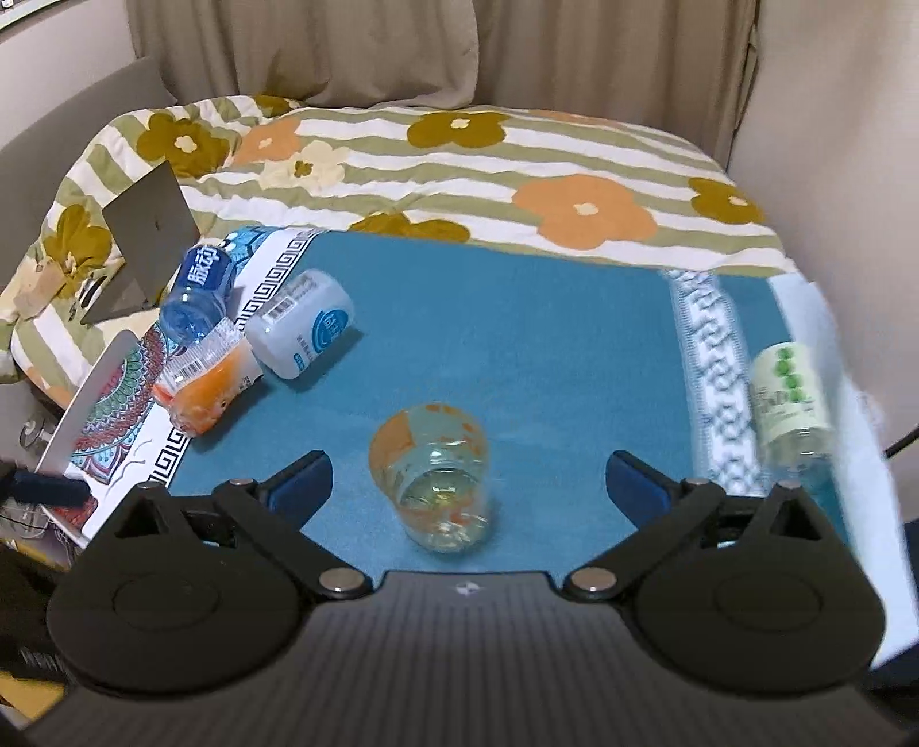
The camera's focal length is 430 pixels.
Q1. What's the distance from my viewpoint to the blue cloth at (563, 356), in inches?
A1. About 14 in

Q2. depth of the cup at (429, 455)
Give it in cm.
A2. About 21 cm

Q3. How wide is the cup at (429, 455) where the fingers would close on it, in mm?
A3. About 56 mm

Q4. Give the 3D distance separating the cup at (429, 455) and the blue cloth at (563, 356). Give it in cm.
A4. About 17 cm

